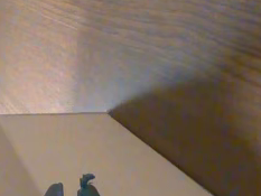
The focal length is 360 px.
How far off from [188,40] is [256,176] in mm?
90

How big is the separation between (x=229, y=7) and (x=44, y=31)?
0.891 ft

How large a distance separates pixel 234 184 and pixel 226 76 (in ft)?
0.197

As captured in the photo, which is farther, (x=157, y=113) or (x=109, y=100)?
(x=109, y=100)

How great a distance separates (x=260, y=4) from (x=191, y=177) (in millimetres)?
112

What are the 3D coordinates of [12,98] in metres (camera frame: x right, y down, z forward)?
(-0.176, 0.000, 0.527)

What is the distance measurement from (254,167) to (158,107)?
8.1cm

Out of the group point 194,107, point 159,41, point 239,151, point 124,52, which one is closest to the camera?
point 239,151

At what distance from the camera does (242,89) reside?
8.28 inches

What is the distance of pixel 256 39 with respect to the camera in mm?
203

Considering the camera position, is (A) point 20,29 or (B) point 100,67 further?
(A) point 20,29

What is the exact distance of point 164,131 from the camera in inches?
10.33

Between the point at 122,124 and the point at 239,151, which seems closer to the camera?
the point at 239,151

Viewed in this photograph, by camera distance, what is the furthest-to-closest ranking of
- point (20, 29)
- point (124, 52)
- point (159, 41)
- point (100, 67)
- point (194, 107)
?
point (20, 29)
point (100, 67)
point (124, 52)
point (159, 41)
point (194, 107)

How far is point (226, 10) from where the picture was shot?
217 mm

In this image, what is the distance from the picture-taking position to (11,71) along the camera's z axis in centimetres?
53.4

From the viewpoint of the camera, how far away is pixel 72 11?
1.226ft

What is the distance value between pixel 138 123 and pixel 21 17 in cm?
30.3

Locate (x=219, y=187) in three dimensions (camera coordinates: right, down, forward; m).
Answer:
(0.050, 0.051, 0.225)

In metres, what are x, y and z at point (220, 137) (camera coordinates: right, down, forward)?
(0.051, 0.022, 0.224)

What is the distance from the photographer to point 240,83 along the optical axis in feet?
0.694

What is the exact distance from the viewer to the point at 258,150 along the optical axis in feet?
0.671

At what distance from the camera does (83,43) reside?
353mm
